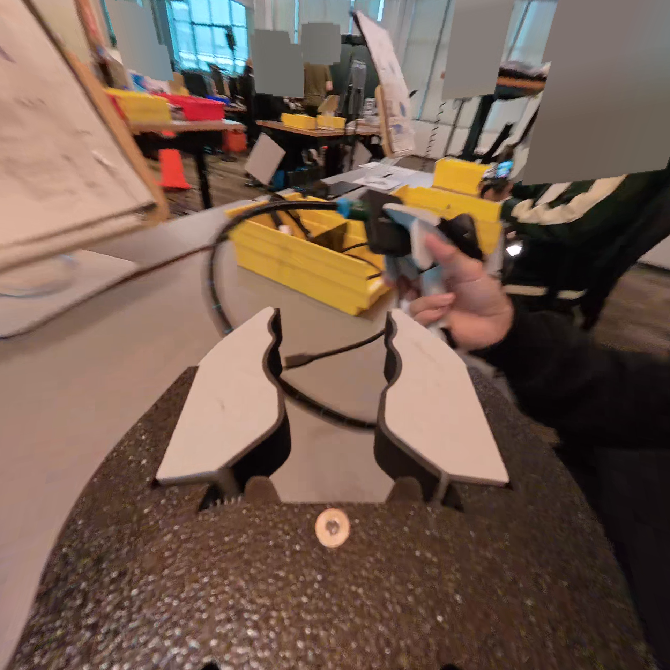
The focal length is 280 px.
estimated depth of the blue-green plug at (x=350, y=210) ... 27.1cm
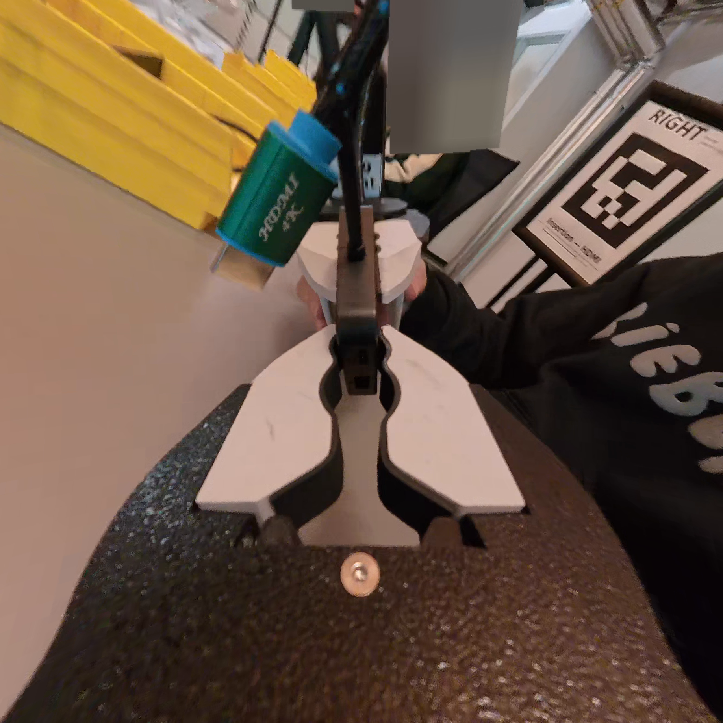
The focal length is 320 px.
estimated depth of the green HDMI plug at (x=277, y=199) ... 8.5cm
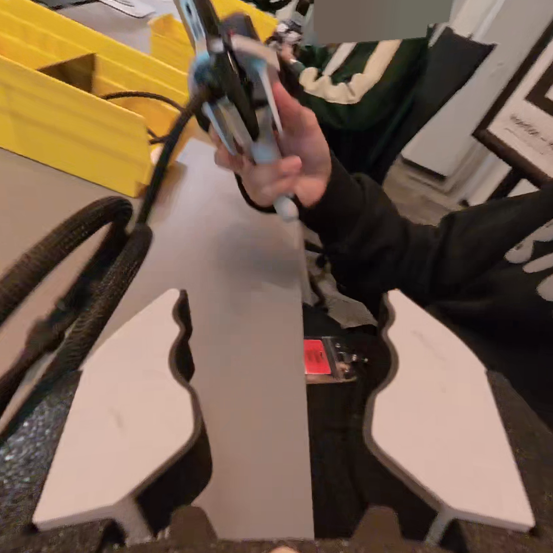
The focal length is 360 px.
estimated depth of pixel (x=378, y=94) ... 100.1cm
